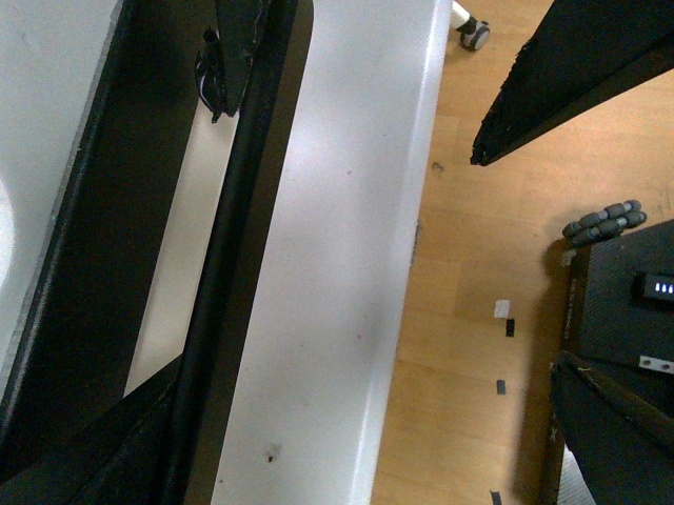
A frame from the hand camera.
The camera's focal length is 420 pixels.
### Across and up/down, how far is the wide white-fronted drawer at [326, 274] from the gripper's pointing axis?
Left: 1.5 cm, down: 6.3 cm

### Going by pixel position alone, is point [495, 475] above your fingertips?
No

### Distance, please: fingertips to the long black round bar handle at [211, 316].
Approximately 4.1 cm

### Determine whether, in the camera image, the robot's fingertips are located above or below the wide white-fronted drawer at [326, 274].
Below

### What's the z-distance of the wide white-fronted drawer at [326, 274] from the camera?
Approximately 24.8 cm

